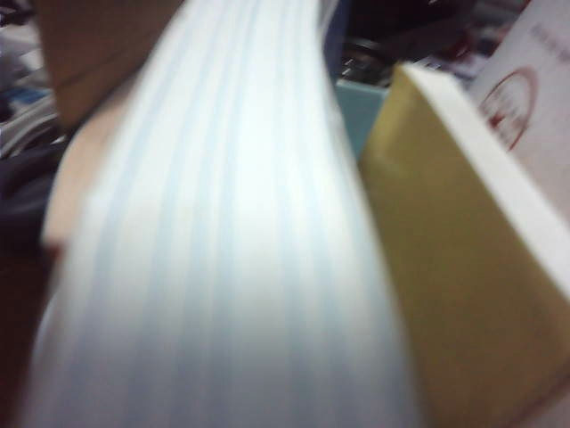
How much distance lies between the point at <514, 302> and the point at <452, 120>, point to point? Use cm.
about 6.6 cm
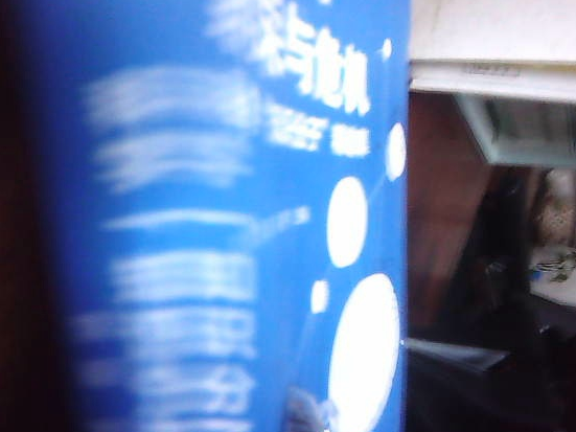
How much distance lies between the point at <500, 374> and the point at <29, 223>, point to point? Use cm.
about 19.4 cm
